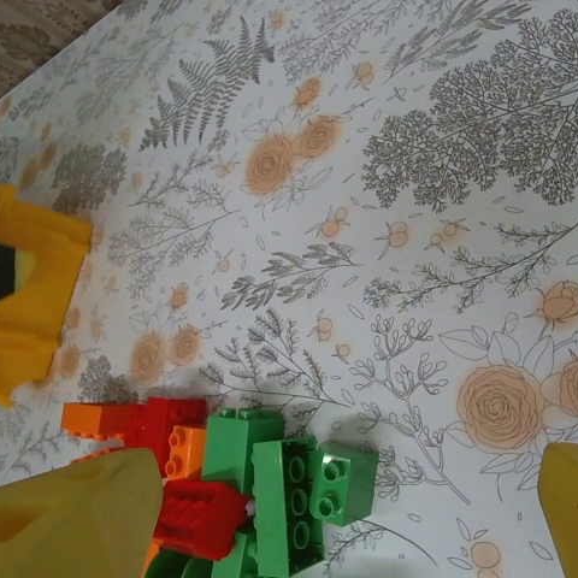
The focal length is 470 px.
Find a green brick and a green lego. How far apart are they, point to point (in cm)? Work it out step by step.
Green brick: at (233, 434), depth ≈ 25.7 cm
Green lego: at (344, 470), depth ≈ 22.1 cm
Difference in the image plane ≈ 6.2 cm
Depth difference = 25.7 − 22.1 = 3.6 cm
Straight-line distance = √(difference in the image plane² + depth difference²) = √(6.2² + 3.6²) = 7.2 cm
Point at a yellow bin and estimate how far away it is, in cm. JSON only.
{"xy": [7, 342], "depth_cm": 38.9}
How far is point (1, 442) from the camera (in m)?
0.441
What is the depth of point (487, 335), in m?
0.229
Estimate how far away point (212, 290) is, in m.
0.334
